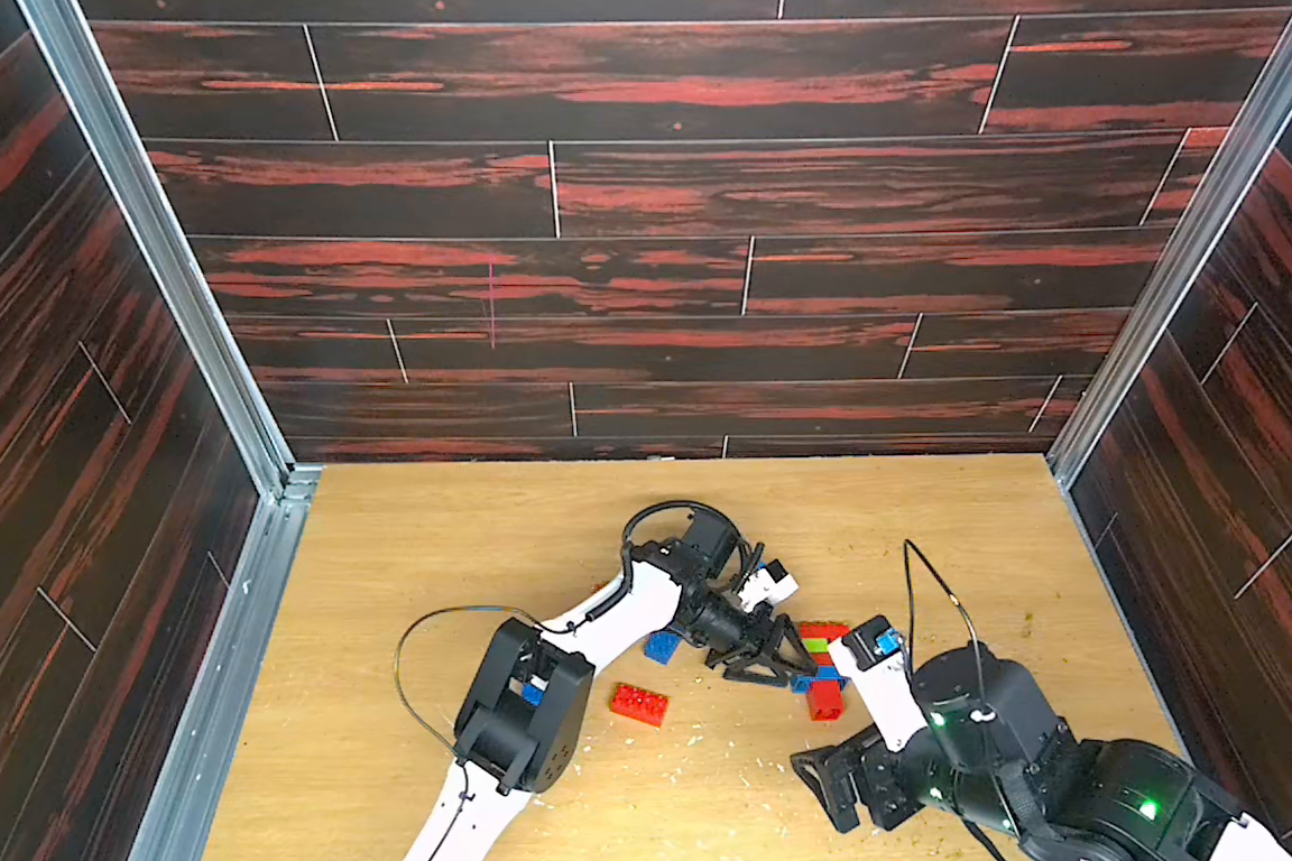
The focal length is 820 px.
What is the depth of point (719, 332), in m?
1.062
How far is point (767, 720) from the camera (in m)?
0.981
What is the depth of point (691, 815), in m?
0.907
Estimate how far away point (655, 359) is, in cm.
109.7
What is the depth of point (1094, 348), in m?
1.089
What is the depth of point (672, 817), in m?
0.903
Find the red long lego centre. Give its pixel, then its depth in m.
(629, 701), 0.967 m
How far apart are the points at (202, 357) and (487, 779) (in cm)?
71.6
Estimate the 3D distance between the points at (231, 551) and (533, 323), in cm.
54.0
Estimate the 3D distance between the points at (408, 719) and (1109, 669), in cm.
85.1
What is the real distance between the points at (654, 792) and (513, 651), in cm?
32.1
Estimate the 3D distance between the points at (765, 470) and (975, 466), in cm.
31.2
